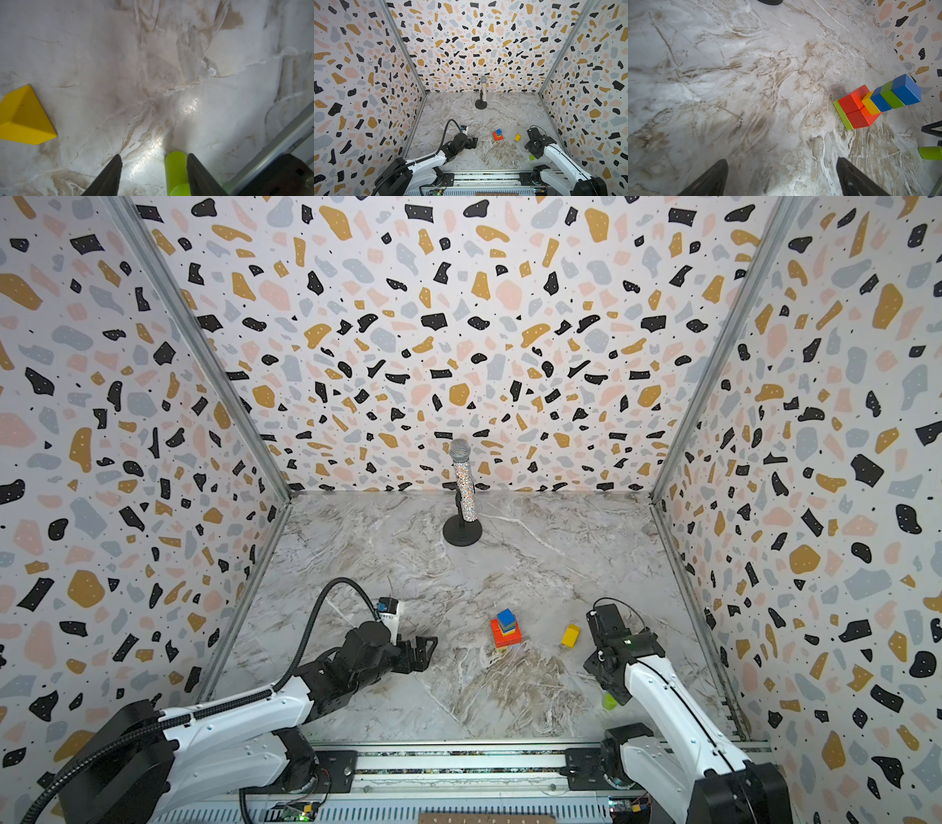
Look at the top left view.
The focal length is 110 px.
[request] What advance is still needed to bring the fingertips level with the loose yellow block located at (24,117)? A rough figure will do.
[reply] 0.02m
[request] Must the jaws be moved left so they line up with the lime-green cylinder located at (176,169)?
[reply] No
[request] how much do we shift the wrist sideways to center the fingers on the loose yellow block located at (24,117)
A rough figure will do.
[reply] Left: 0.12m
